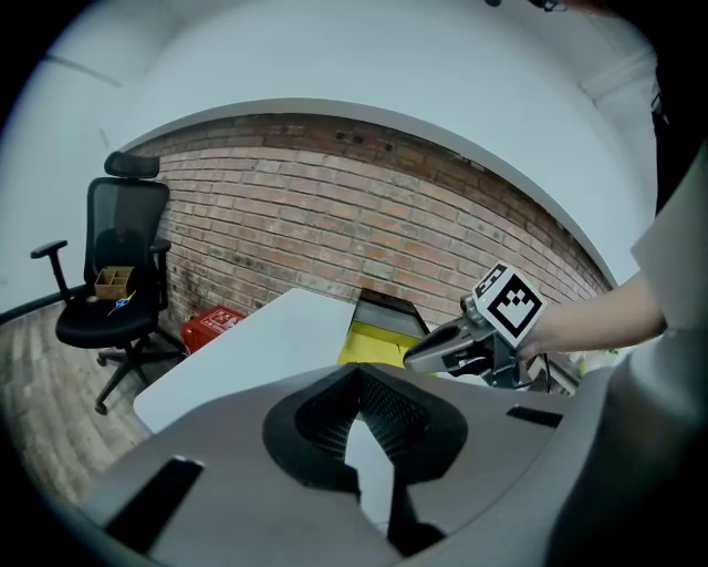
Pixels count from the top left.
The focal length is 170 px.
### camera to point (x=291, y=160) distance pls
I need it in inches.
About 21.8 inches from the camera.

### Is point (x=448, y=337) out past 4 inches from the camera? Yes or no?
Yes

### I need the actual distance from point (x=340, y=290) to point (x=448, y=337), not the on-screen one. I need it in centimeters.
I get 47.5 centimeters.

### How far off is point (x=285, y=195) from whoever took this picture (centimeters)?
Point (x=285, y=195) sits about 58.7 centimeters away.

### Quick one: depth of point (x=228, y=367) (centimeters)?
The camera is 21.8 centimeters from point (x=228, y=367).

